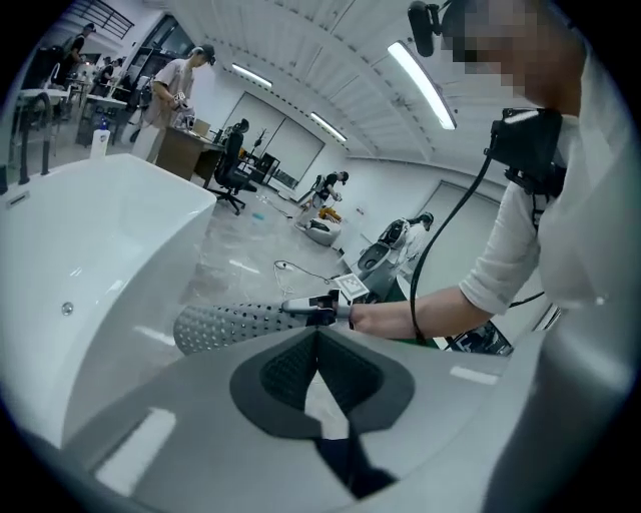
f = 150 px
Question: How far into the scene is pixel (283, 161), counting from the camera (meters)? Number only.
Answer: 4.659

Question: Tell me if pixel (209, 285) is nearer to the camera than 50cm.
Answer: no

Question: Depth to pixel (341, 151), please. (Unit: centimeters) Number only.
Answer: 482.6

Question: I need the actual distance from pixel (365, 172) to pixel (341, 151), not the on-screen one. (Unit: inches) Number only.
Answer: 63.7

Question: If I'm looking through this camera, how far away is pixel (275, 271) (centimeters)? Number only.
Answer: 155.2

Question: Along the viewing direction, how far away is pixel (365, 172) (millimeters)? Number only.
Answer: 4057

